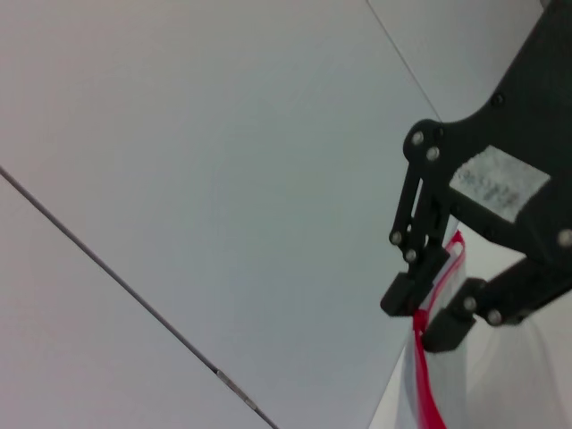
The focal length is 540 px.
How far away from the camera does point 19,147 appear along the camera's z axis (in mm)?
322

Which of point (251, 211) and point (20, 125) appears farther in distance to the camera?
point (251, 211)

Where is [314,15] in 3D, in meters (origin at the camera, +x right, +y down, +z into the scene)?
(0.031, -0.181, 0.493)

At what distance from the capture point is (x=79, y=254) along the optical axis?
0.336 meters

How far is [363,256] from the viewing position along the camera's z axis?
49.8 centimetres

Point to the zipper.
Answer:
[432,399]

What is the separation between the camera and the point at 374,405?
48.4cm

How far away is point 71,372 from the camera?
0.325 metres

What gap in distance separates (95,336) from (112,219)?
2.90 inches

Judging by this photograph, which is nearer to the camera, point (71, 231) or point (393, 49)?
point (71, 231)

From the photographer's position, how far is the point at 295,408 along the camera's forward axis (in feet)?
1.404

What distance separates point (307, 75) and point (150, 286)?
234 mm

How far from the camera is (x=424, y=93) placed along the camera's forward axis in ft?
1.939

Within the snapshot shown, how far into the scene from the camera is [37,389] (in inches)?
12.29

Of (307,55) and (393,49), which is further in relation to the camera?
(393,49)

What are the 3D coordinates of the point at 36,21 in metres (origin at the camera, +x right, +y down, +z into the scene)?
(-0.149, -0.120, 0.337)

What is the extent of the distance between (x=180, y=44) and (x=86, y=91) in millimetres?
84

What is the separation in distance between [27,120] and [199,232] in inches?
5.21
